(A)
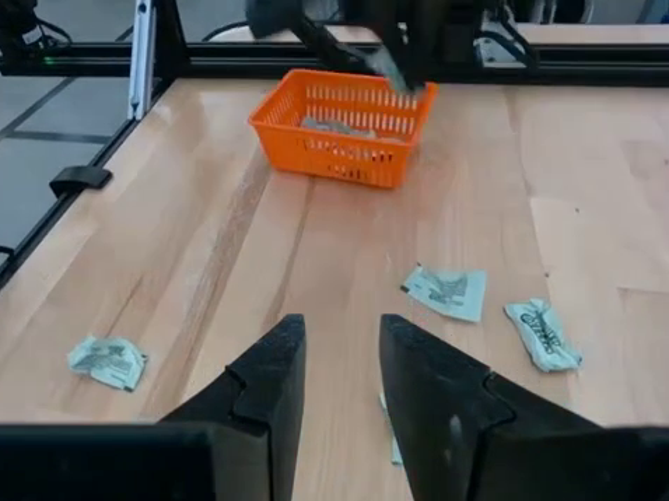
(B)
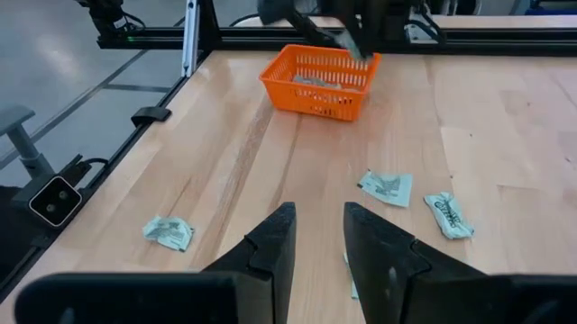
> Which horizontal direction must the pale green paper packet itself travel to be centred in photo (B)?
Left
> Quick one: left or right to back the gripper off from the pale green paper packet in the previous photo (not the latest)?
Left
